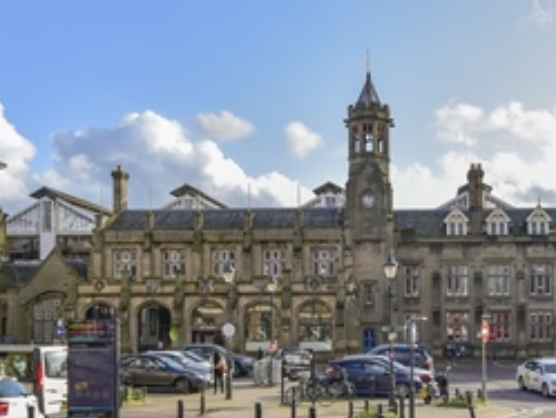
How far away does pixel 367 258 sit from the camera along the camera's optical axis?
6019cm

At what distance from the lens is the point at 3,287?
61771 millimetres

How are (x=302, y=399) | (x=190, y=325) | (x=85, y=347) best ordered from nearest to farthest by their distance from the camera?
(x=85, y=347) < (x=302, y=399) < (x=190, y=325)

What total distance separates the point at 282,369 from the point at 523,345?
29.2m

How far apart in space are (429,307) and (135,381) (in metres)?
32.4

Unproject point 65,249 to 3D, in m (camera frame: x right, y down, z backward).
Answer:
(-15.79, 3.04, -67.51)

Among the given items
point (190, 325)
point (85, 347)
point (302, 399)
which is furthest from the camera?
point (190, 325)

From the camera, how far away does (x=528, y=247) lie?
201 ft

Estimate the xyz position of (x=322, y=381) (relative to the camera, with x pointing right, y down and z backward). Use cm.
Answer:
(153, 587, -3029)

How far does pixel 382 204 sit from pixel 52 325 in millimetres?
23983

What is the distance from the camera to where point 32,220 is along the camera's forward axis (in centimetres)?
7737

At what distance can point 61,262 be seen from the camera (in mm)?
61087

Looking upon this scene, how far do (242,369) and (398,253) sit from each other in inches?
855

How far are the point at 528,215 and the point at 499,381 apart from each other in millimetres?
20675

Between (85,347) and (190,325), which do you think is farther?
(190,325)

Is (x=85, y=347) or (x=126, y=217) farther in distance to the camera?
(x=126, y=217)

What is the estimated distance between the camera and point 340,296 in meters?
58.9

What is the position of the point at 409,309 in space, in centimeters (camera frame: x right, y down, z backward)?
(918, 700, -6162)

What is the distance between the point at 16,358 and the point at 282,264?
40.0 metres

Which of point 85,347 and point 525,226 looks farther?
point 525,226

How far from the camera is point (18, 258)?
74626mm

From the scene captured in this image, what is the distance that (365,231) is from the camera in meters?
60.2

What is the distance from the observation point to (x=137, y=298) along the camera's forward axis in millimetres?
60761
